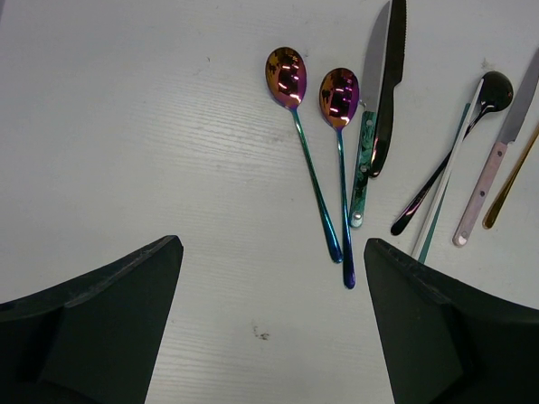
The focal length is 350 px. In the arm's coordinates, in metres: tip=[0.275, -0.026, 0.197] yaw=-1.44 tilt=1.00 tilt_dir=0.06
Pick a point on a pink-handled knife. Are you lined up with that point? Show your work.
Pink-handled knife: at (523, 98)
Where the gripper would land, going straight down: (256, 244)
Offset right in the image ≈ 0.275 m
Offset up in the image ≈ 0.153 m
Image right, in the arm's axes = (cos(yaw), sin(yaw)) = (cos(-1.44), sin(-1.44)) = (0.130, -0.991)
Image up, in the arm's axes = (-sin(yaw), cos(yaw)) = (0.991, 0.130)
Move = offset right × image right + offset up × image up = 0.275 × (0.130, -0.991) + 0.153 × (0.991, 0.130) = (0.187, -0.253) m
New position = tip + move = (0.275, -0.026) + (0.187, -0.253) = (0.462, -0.279) m
Distance to move = √(0.187² + (-0.253)²) = 0.315 m
Lined up (within 0.02 m)? 0.315 ≥ 0.02, so no
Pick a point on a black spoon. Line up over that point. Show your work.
Black spoon: at (495, 98)
Where the gripper would land, going straight down: (256, 244)
Offset right in the image ≈ 0.237 m
Offset up in the image ≈ 0.147 m
Image right, in the arm's axes = (cos(yaw), sin(yaw)) = (cos(-1.44), sin(-1.44)) = (0.130, -0.991)
Image up, in the arm's axes = (-sin(yaw), cos(yaw)) = (0.991, 0.130)
Move = offset right × image right + offset up × image up = 0.237 × (0.130, -0.991) + 0.147 × (0.991, 0.130) = (0.176, -0.216) m
New position = tip + move = (0.275, -0.026) + (0.176, -0.216) = (0.451, -0.242) m
Distance to move = √(0.176² + (-0.216)²) = 0.279 m
Lined up already (within 0.02 m)? 0.279 ≥ 0.02, so no
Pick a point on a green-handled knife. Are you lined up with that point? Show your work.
Green-handled knife: at (376, 45)
Where the gripper would land, going straight down: (256, 244)
Offset right in the image ≈ 0.117 m
Offset up in the image ≈ 0.198 m
Image right, in the arm's axes = (cos(yaw), sin(yaw)) = (cos(-1.44), sin(-1.44)) = (0.130, -0.991)
Image up, in the arm's axes = (-sin(yaw), cos(yaw)) = (0.991, 0.130)
Move = offset right × image right + offset up × image up = 0.117 × (0.130, -0.991) + 0.198 × (0.991, 0.130) = (0.211, -0.090) m
New position = tip + move = (0.275, -0.026) + (0.211, -0.090) = (0.486, -0.116) m
Distance to move = √(0.211² + (-0.090)²) = 0.229 m
Lined up (within 0.02 m)? 0.229 ≥ 0.02, so no
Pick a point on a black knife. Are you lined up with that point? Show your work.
Black knife: at (396, 27)
Where the gripper would land, going straight down: (256, 244)
Offset right in the image ≈ 0.137 m
Offset up in the image ≈ 0.219 m
Image right, in the arm's axes = (cos(yaw), sin(yaw)) = (cos(-1.44), sin(-1.44)) = (0.130, -0.991)
Image up, in the arm's axes = (-sin(yaw), cos(yaw)) = (0.991, 0.130)
Move = offset right × image right + offset up × image up = 0.137 × (0.130, -0.991) + 0.219 × (0.991, 0.130) = (0.235, -0.107) m
New position = tip + move = (0.275, -0.026) + (0.235, -0.107) = (0.510, -0.133) m
Distance to move = √(0.235² + (-0.107)²) = 0.258 m
Lined up (within 0.02 m)? 0.258 ≥ 0.02, so no
